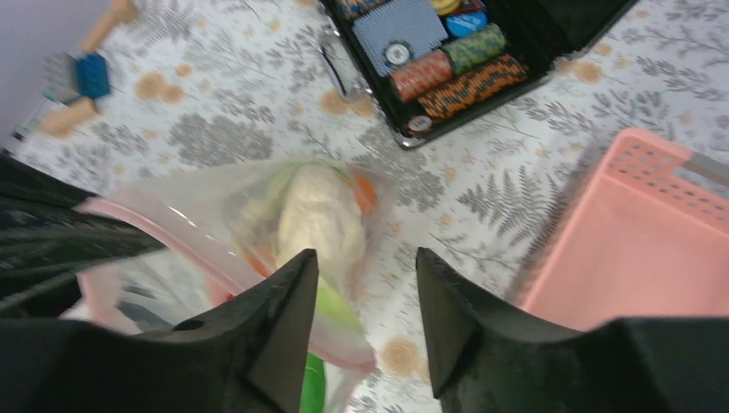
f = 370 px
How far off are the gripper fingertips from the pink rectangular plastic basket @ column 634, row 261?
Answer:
390 millimetres
